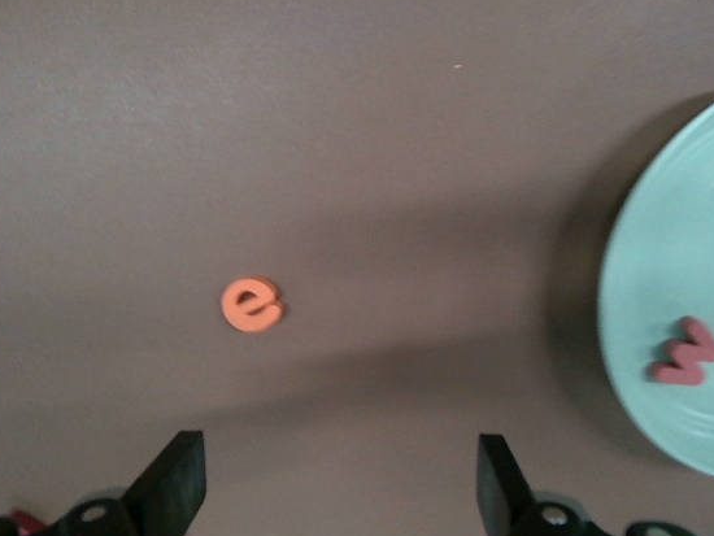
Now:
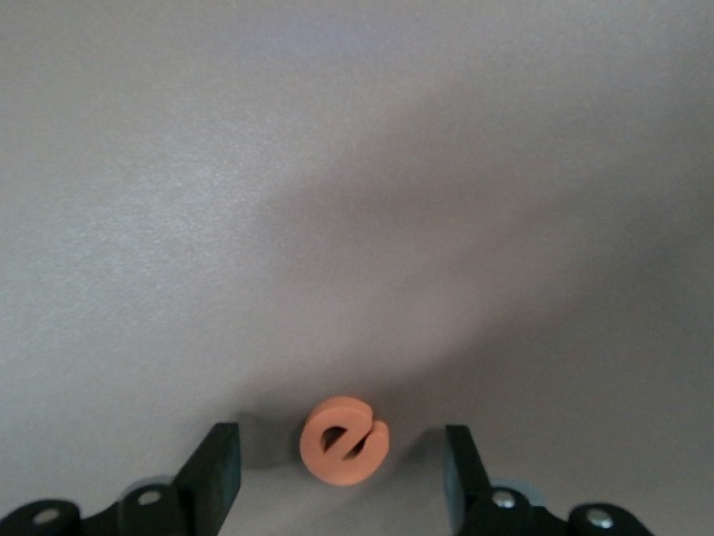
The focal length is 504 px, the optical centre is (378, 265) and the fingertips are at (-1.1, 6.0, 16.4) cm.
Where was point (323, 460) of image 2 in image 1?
[235, 310]
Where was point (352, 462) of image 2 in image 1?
[254, 317]
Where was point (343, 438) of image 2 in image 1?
[252, 300]
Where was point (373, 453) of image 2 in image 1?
[268, 316]
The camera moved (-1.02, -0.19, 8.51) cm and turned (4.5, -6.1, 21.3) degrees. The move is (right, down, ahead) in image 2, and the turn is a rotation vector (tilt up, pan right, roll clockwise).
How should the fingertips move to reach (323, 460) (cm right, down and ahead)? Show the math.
Match in image 1: (235, 310)
Lens distortion: small
Corrected for the turn = (235, 310) rotated by (-4.5, 6.1, -21.3) degrees = (322, 387)
Parallax in y = 387 - 460 = -73 px
Pixels from centre = 387 - 265 = 122 px
Depth = (focal length × move down - pixels from centre × move ahead) / parallax = (504 × (-0.19) - 122 × 8.51) / (-73) = (-95.76 - 1038.22) / (-73) = -1133.98 / (-73) = 15.5 cm
Right of the camera = (x - centre x) × depth / focal length = (323 - 378) × 15.5 / 504 = -1.7 cm
Down from the camera = (y - centre y) × depth / focal length = (460 - 265) × 15.5 / 504 = 6.0 cm
From the fingertips = (right, down, depth) - fingertips = (-1.7, 6.0, 15.5) - (-1.1, 6.0, 16.4) = (-0.6, 0.0, -0.9) cm
If I closed now, would that point be between the fingertips? yes
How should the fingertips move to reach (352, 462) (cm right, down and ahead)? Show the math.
Match in image 1: (254, 317)
Lens distortion: small
Corrected for the turn = (254, 317) rotated by (-4.5, 6.1, -21.3) degrees = (341, 387)
Parallax in y = 387 - 462 = -75 px
Pixels from centre = 387 - 265 = 122 px
Depth = (focal length × move down - pixels from centre × move ahead) / parallax = (504 × (-0.19) - 122 × 8.51) / (-75) = (-95.76 - 1038.22) / (-75) = -1133.98 / (-75) = 15.1 cm
Right of the camera = (x - centre x) × depth / focal length = (352 - 378) × 15.1 / 504 = -0.8 cm
Down from the camera = (y - centre y) × depth / focal length = (462 - 265) × 15.1 / 504 = 5.9 cm
From the fingertips = (right, down, depth) - fingertips = (-0.8, 5.9, 15.1) - (-1.1, 6.0, 16.4) = (0.3, -0.1, -1.3) cm
If I closed now, would that point be between the fingertips? yes
